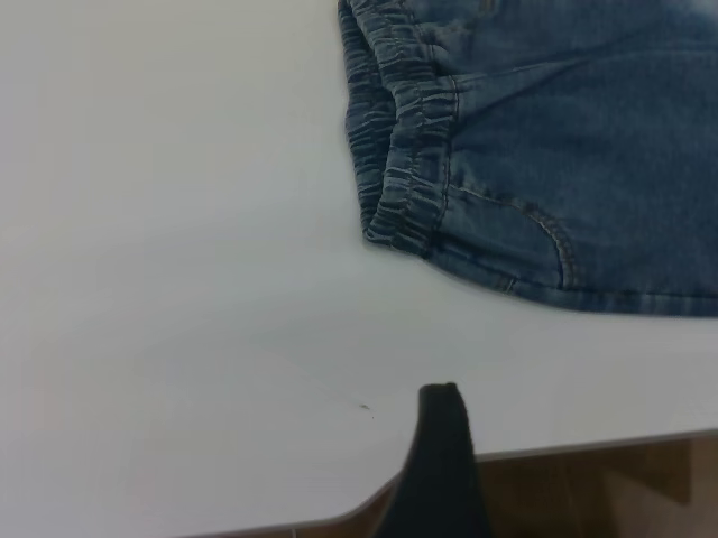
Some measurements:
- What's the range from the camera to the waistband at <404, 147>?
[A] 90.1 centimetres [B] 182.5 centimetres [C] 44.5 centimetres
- [C]
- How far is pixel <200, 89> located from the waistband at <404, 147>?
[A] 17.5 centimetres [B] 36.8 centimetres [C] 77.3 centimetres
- [A]
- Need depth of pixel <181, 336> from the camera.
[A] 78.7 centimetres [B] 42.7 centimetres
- [B]
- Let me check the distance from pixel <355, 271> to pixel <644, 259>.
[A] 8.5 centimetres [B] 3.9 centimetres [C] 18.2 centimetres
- [C]
